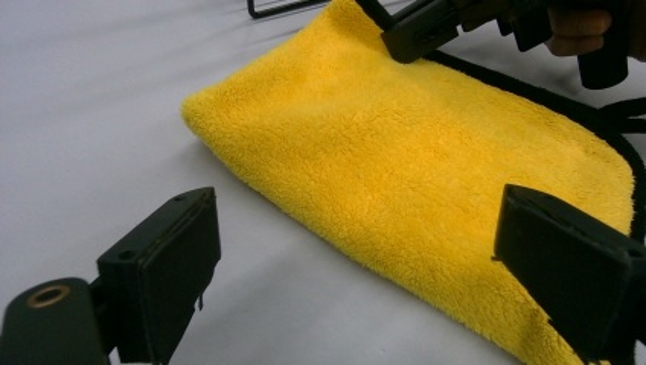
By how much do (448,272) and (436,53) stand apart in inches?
6.07

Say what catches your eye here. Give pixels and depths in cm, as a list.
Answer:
- yellow cloth (425, 175): 15.5 cm

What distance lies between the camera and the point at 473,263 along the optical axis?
132mm

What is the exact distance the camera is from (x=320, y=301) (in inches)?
5.08

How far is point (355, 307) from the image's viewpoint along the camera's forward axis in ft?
0.425

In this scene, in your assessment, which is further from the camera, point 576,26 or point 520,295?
point 576,26

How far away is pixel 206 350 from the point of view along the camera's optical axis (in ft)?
0.377

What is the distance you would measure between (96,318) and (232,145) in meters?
0.100

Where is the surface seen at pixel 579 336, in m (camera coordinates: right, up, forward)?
(0.055, -0.033, 0.071)

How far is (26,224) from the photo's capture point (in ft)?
0.431

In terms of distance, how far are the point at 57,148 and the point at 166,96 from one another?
56 mm

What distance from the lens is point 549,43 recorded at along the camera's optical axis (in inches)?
8.26

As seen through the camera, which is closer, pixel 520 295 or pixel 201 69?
pixel 520 295

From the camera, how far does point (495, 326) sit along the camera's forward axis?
126 millimetres

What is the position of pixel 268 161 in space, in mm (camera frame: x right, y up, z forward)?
(-24, 9, 147)

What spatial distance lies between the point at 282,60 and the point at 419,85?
3.11 inches

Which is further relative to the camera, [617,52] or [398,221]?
[617,52]

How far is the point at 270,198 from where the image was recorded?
148mm
